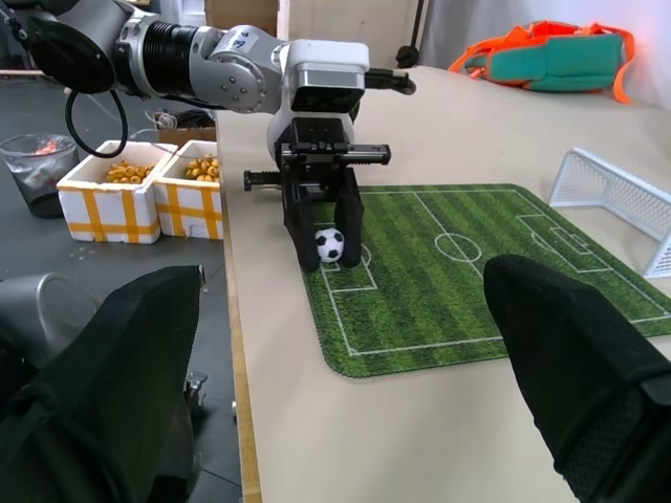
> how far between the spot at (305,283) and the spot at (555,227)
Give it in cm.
21 cm.
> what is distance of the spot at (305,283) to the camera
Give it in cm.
25 cm.
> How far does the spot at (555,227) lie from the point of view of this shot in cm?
33 cm.
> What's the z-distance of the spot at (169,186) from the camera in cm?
139 cm.
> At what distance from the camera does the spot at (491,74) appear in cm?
80 cm.
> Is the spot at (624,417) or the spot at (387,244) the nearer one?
The spot at (624,417).
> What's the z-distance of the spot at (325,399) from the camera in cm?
19 cm.
